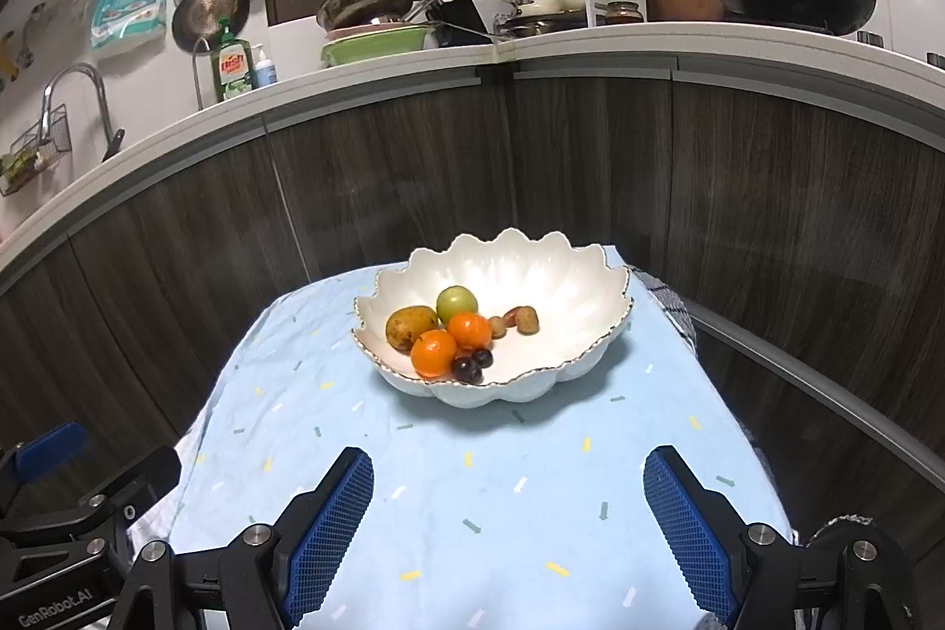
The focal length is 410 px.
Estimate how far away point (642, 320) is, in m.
0.43
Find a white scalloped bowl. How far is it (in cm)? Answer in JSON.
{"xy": [580, 301], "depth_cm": 45.0}
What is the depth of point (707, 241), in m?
0.48
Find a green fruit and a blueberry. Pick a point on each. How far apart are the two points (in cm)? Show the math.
Green fruit: at (456, 298), depth ≈ 43.4 cm
Blueberry: at (467, 363), depth ≈ 36.8 cm
Difference across the image ≈ 6.9 cm
Depth difference = 43.4 - 36.8 = 6.6 cm
Total distance = √(difference across the image² + depth difference²) = √(6.9² + 6.6²) = 9.5 cm
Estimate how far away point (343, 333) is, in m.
0.48
